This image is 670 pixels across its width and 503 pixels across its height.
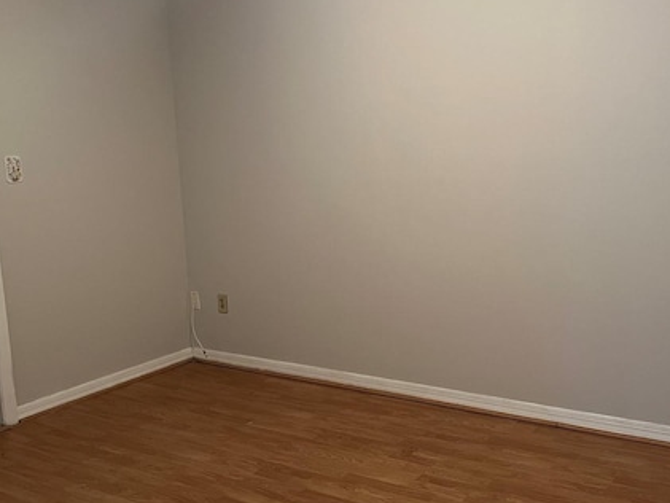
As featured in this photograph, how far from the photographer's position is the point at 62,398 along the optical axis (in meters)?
4.17

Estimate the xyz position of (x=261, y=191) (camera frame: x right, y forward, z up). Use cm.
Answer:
(-43, 436, 35)

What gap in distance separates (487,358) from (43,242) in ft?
7.93

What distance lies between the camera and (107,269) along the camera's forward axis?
437 cm

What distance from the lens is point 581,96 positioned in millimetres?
3183

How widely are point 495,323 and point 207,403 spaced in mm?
1623

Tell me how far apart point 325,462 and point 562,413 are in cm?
115

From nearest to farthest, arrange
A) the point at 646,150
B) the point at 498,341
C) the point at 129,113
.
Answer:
the point at 646,150, the point at 498,341, the point at 129,113

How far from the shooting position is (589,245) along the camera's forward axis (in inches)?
129

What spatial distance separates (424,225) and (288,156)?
94 cm

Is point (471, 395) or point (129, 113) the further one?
point (129, 113)

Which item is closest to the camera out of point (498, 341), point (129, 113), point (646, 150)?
point (646, 150)

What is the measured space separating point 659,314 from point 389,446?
1.33 meters

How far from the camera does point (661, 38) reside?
9.73 ft

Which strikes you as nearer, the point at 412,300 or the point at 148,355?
the point at 412,300

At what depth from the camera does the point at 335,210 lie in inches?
161

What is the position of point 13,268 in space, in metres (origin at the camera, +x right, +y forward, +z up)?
(-1.66, 3.91, -0.09)

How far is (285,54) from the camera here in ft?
13.5

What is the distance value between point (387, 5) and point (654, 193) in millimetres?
1597

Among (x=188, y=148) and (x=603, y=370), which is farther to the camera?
(x=188, y=148)

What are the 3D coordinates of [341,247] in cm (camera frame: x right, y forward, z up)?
(4, 409, 2)

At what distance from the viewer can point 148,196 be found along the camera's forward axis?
458 centimetres

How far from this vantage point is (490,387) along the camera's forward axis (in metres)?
3.69
